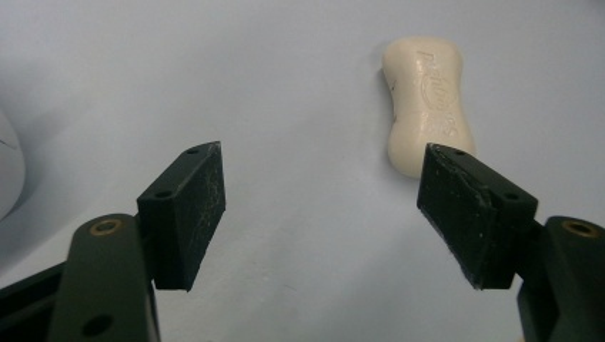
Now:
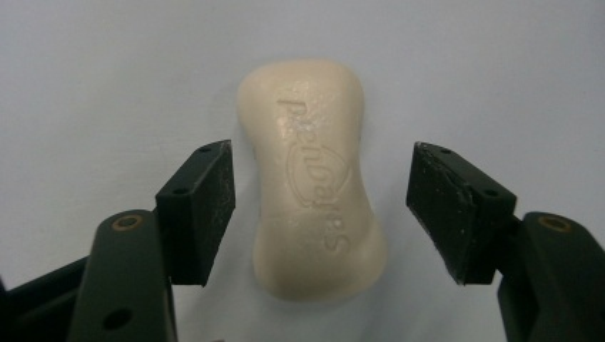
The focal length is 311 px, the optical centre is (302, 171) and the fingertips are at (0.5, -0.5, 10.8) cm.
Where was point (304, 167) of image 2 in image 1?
[432, 87]
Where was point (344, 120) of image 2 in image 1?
[455, 67]
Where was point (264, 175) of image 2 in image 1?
[405, 92]
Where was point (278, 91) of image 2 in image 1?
[417, 46]
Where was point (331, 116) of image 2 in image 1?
[447, 63]
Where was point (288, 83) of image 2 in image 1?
[422, 43]
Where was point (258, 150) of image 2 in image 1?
[400, 78]
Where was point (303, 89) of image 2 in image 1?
[432, 47]
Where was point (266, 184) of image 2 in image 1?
[406, 96]
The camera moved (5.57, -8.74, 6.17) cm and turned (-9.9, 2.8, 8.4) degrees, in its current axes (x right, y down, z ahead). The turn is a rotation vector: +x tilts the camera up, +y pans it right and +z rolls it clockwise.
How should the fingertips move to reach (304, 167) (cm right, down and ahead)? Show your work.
Same point in image 1: (432, 87)
Lens distortion: small
With the camera's turn undone = (432, 87) rotated by (9.9, -2.8, -8.4) degrees = (405, 10)
Disparity in y = 10 − 167 = -157 px
Pixels from centre = 10 − 171 = -161 px
Depth = (focal length × move down − pixels from centre × move ahead) / disparity = (311 × (-8.74) − (-161) × 6.17) / (-157) = (-2718.14 − (-993.37)) / (-157) = -1724.77 / (-157) = 11.0 cm
Right of the camera = (x − centre x) × depth / focal length = (304 − 302) × 11.0 / 311 = 0.1 cm
Down from the camera = (y − centre y) × depth / focal length = (167 − 171) × 11.0 / 311 = -0.1 cm
Offset = (right, down, depth) − fingertips = (0.1, -0.1, 11.0) − (0.5, -0.5, 10.8) = (-0.4, 0.4, 0.2) cm
Between the fingers? yes
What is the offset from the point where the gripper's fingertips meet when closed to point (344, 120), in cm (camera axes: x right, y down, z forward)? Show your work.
Same point in image 1: (455, 67)
Lens distortion: small
With the camera's turn undone = (455, 67) rotated by (9.9, -2.8, -8.4) degrees = (427, -16)
Disparity in y = -16 − 120 = -136 px
Pixels from centre = -16 − 171 = -187 px
Depth = (focal length × move down − pixels from centre × move ahead) / disparity = (311 × (-8.74) − (-187) × 6.17) / (-136) = (-2718.14 − (-1153.79)) / (-136) = -1564.35 / (-136) = 11.5 cm
Right of the camera = (x − centre x) × depth / focal length = (344 − 302) × 11.5 / 311 = 1.6 cm
Down from the camera = (y − centre y) × depth / focal length = (120 − 171) × 11.5 / 311 = -1.9 cm
Offset = (right, down, depth) − fingertips = (1.6, -1.9, 11.5) − (0.5, -0.5, 10.8) = (1.1, -1.4, 0.7) cm
Between the fingers? maybe
